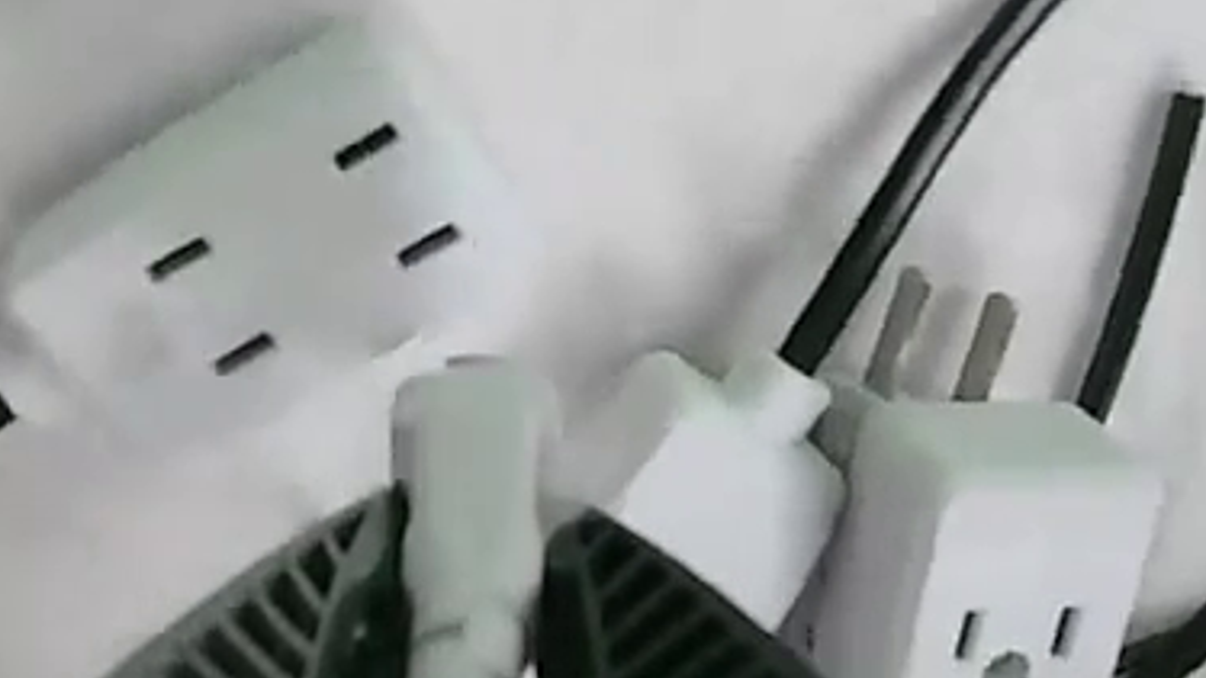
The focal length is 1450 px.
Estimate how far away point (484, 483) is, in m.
0.12
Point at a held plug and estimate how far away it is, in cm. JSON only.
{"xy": [467, 544], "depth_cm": 12.0}
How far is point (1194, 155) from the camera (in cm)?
18.9
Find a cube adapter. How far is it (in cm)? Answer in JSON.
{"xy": [982, 579], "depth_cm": 16.2}
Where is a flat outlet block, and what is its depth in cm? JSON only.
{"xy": [252, 252], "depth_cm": 15.8}
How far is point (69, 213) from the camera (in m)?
0.16
